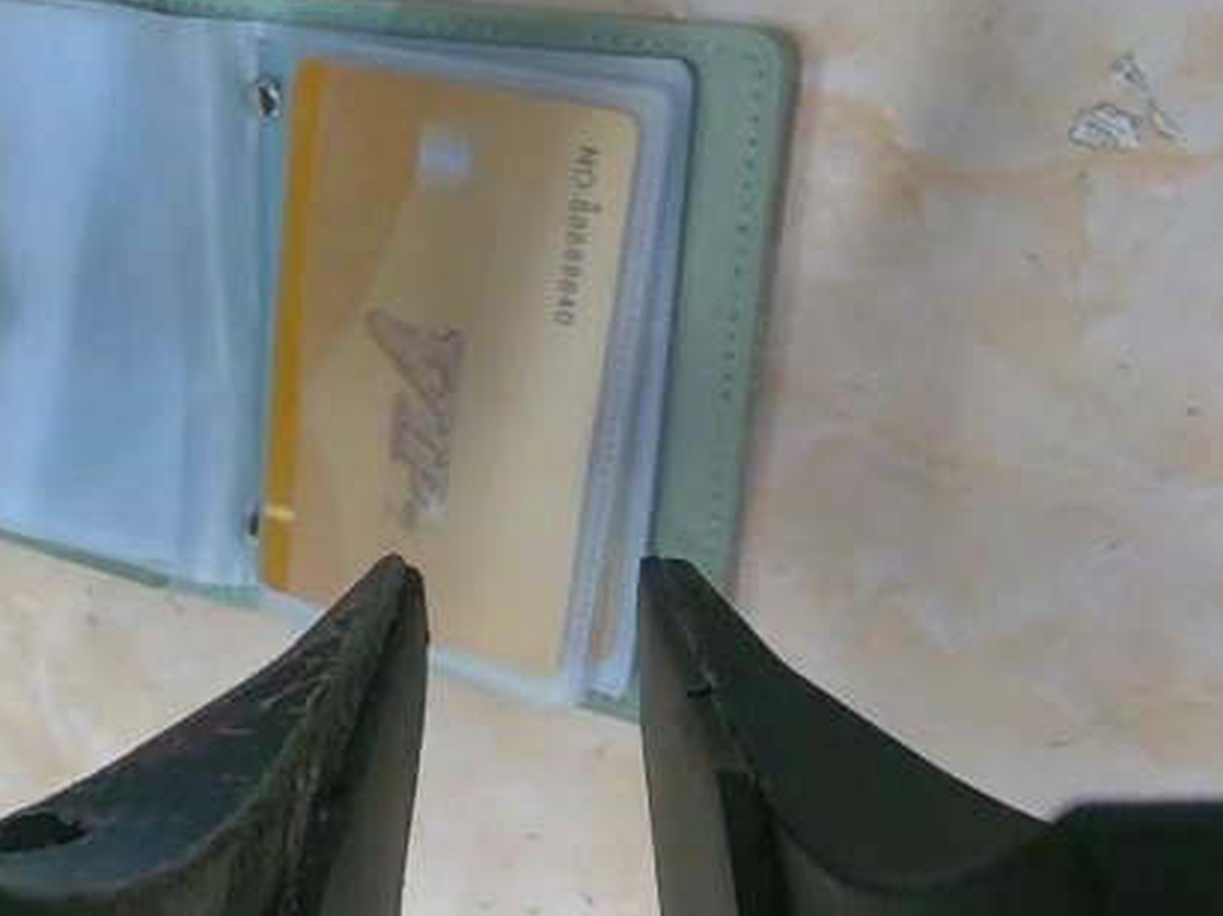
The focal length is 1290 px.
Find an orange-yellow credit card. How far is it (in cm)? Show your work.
Pixel: (459, 182)
Endpoints: (275, 346), (599, 393)
Size in the image = √((599 - 275)² + (393 - 346)²) = 327 px
Actual size ≈ 5.2 cm
Depth = focal length · actual size / size in the image = 1290 · 5.2 / 327 = 20.5 cm
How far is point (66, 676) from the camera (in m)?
0.253
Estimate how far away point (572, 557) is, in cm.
20.0
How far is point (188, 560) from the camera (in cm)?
22.9
